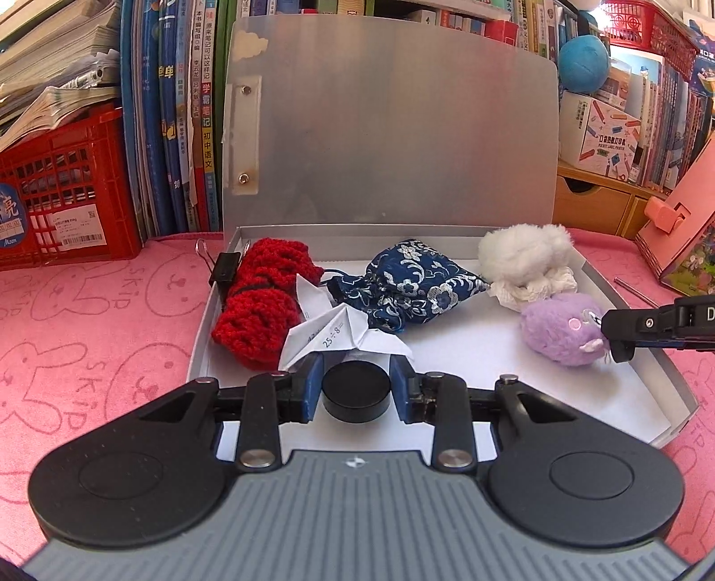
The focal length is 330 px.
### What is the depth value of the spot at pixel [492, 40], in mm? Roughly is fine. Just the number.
235

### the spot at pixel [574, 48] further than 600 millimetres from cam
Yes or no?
No.

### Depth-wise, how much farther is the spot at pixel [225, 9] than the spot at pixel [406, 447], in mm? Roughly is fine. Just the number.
48

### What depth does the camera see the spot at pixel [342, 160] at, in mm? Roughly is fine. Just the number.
260

